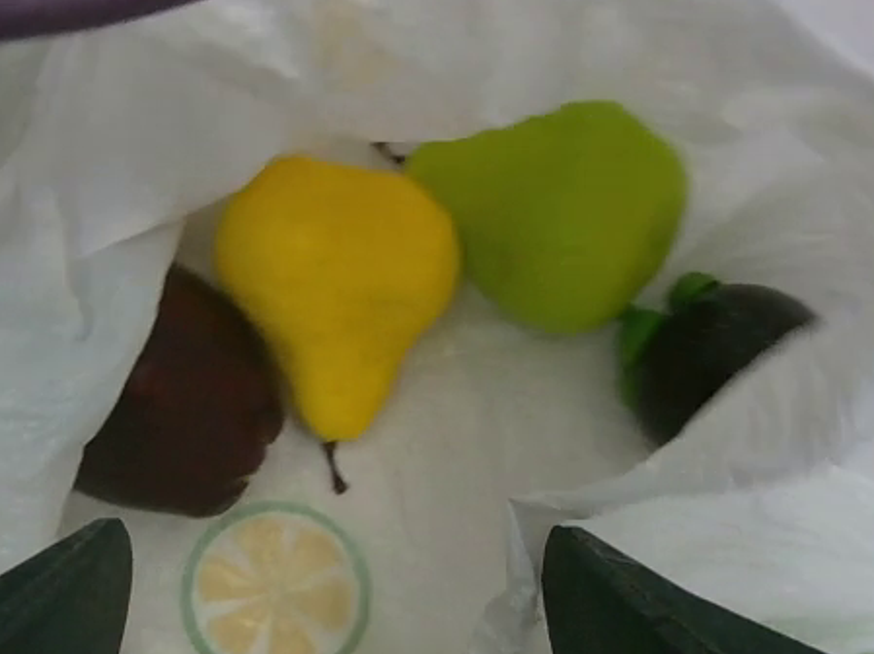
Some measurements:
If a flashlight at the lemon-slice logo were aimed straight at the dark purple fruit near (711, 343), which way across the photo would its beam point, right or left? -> right
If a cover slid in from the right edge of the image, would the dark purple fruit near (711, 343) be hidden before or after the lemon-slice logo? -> before
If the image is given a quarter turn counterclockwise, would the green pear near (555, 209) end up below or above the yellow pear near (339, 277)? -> above
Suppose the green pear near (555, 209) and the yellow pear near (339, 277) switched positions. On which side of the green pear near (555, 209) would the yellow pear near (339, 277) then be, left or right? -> right
